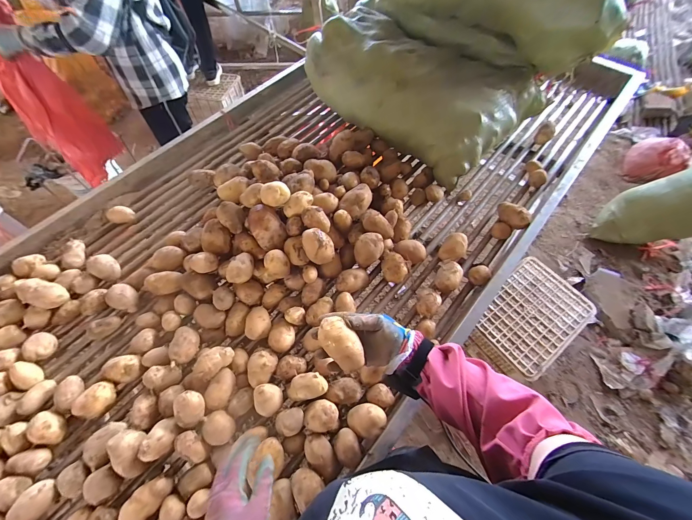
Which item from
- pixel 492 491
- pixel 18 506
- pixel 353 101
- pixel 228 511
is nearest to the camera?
pixel 492 491

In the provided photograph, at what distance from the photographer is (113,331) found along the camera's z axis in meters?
0.67

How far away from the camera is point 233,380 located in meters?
0.60

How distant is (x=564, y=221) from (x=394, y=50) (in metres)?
1.97

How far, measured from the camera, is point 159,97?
1.19m

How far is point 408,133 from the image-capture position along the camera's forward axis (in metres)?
0.87

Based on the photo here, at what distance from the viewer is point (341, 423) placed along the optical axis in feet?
1.87

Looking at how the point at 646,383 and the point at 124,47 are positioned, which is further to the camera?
the point at 646,383

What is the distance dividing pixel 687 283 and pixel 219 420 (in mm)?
2679

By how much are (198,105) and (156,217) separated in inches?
71.11

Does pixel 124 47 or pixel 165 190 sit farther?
pixel 124 47

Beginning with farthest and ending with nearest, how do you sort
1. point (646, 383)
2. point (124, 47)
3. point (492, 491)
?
point (646, 383) > point (124, 47) > point (492, 491)

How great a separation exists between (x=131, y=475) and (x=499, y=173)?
45.59 inches

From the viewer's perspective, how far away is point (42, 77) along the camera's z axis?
3.527 ft

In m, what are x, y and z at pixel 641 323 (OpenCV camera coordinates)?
(1.564, 0.336, 1.535)

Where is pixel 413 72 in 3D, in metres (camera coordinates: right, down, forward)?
(0.201, -0.559, 0.864)

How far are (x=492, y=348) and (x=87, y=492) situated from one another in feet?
4.19

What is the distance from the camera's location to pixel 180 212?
0.88 meters

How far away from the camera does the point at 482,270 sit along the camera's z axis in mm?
696

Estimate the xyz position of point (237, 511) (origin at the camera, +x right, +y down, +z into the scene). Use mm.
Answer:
(-132, 306, 354)

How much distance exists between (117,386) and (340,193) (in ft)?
2.20

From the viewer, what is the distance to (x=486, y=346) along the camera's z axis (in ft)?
4.07

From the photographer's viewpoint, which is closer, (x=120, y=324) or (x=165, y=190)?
(x=120, y=324)
